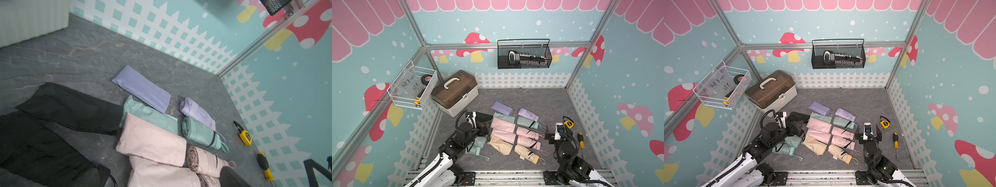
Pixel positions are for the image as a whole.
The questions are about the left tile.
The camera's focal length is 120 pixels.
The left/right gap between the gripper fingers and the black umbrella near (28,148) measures 17.8 cm left.
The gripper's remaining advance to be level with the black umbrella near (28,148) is 6.4 cm.
